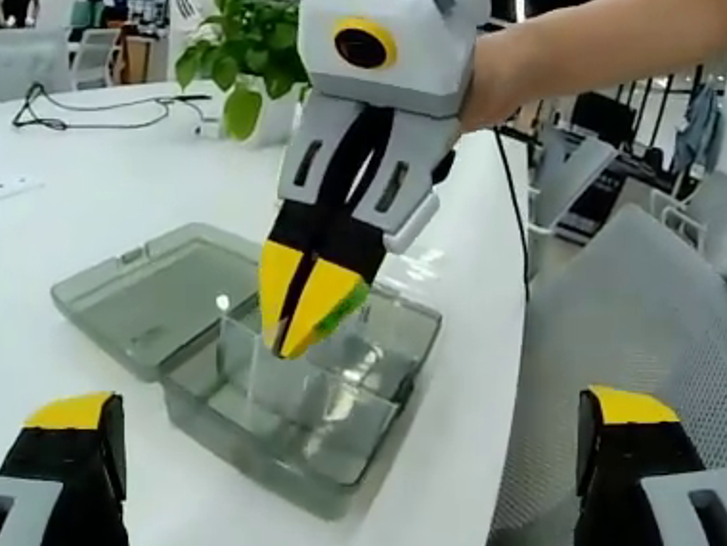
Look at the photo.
Now determine: the spot at pixel (264,267) or the spot at pixel (507,368), which is farther from the camera?
[a] the spot at pixel (507,368)
[b] the spot at pixel (264,267)

a

What's the distance to the spot at pixel (519,255) from the camera position?
[a] 94.2 centimeters
[b] 16.7 centimeters
[c] 29.8 centimeters
[d] 52.9 centimeters

d

Between the spot at pixel (251,500) and the spot at pixel (685,326), what's closest to the camera?
[a] the spot at pixel (685,326)
[b] the spot at pixel (251,500)

b

What's the camera depth reading for the spot at pixel (452,123)?
[a] 7.2 centimeters
[b] 4.7 centimeters
[c] 11.2 centimeters
[d] 17.3 centimeters

d

How far is the spot at pixel (437,531) from where the picture was taken?
[a] 35.4 centimeters
[b] 18.5 centimeters
[c] 67.4 centimeters

b

